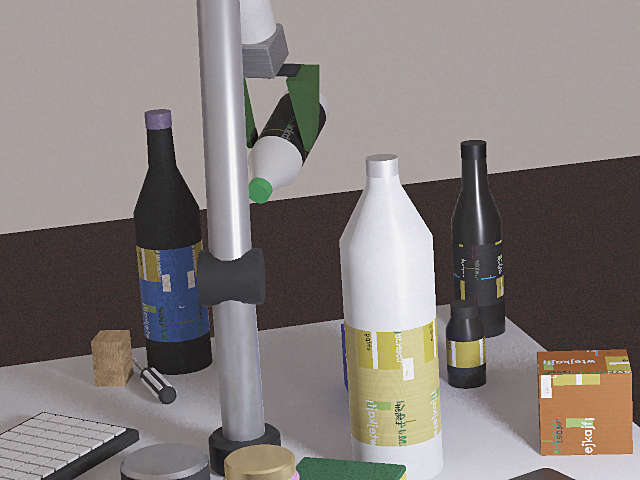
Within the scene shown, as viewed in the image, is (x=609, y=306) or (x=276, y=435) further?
(x=609, y=306)

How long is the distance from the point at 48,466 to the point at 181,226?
354 mm

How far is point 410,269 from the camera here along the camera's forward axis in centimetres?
155.8

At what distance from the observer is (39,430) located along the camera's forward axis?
175.9 centimetres

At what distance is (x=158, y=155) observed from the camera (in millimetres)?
1898

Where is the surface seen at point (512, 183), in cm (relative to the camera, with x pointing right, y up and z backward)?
(72.1, 21.2, -632.6)

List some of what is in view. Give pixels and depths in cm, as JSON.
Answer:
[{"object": "screwdriver", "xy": [156, 383], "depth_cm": 186.3}, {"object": "block", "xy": [112, 358], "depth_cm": 191.1}]

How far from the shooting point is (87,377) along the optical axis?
1.96 m

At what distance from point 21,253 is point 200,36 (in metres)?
4.32

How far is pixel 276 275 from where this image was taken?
5.37 m

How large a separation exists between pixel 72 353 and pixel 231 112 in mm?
3258

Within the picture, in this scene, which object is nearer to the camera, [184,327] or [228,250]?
[228,250]

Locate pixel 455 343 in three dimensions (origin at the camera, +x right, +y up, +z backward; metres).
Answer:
(0.147, -0.112, -1.835)

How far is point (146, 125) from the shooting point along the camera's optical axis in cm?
189.7

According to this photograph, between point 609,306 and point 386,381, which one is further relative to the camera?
point 609,306

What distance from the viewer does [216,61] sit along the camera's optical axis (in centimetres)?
159.2

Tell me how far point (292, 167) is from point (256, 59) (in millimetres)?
151

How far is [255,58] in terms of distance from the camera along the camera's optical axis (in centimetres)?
200.4
